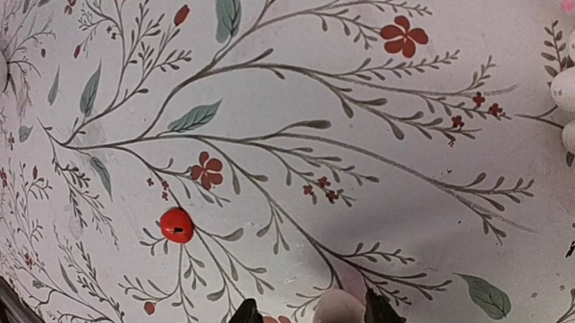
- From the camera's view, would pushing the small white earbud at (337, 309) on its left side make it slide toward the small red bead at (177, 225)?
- no
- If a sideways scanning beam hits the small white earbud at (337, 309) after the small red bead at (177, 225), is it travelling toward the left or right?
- right
